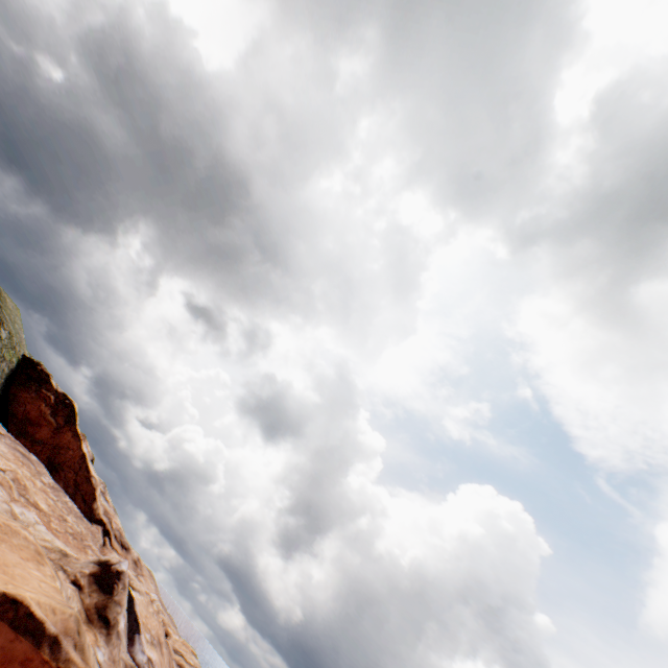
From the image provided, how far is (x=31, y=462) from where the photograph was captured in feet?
103

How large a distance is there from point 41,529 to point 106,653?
33.2 ft

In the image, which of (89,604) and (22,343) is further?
(22,343)

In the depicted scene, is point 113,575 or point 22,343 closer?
point 113,575

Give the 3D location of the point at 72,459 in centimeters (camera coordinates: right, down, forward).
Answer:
(-3510, 1689, 4484)

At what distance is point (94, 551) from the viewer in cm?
2855

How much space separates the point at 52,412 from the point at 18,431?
425 cm

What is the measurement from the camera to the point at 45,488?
29.9m

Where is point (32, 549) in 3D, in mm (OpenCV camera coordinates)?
(-10981, 7860, 12180)

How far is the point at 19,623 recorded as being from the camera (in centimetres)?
802

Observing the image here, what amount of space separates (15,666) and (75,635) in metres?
1.74

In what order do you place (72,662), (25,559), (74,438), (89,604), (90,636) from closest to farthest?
(72,662), (25,559), (90,636), (89,604), (74,438)

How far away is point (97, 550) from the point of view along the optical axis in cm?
2912

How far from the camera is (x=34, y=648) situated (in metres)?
8.20

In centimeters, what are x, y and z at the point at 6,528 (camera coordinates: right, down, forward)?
(-1151, 685, 1175)

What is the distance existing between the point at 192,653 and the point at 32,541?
132 feet

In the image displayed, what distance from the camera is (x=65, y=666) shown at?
28.6 feet

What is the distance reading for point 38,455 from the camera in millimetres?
41531

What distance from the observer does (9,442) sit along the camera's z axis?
1224 inches

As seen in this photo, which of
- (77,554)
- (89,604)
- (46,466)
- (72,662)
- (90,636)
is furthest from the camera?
(46,466)

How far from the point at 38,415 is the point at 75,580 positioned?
110 ft

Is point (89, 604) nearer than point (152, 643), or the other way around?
point (89, 604)

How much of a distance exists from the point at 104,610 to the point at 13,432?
33.7m
